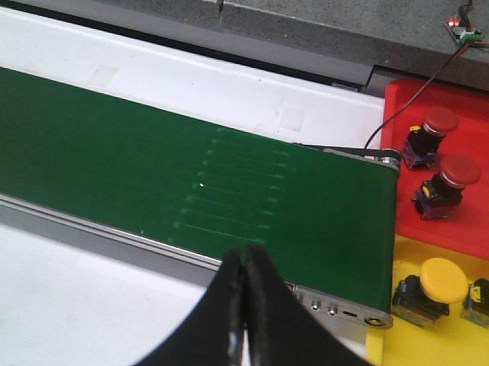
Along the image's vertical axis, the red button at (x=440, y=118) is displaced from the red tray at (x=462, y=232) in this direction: up.
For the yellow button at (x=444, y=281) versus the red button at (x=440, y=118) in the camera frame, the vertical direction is down.
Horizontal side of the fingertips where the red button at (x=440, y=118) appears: right
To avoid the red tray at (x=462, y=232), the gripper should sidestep left.
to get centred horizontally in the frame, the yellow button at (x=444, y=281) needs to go left.
